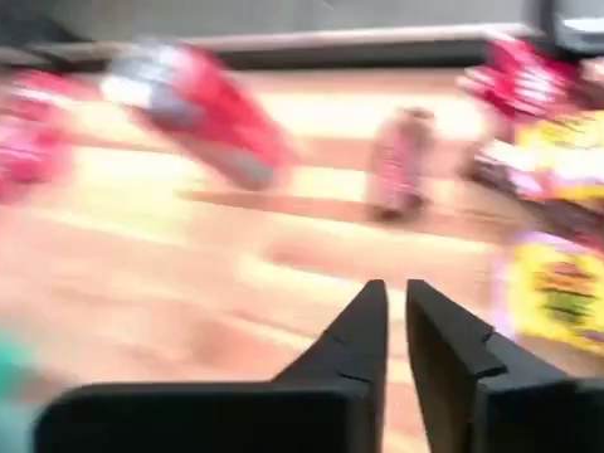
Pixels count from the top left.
**Figure out whether the yellow packet located at (564, 282) lies left or right of the hand.**
right

**What is the distance between the camera and the yellow packet located at (564, 282) in centimeters? Roughly is fine.**
24 cm

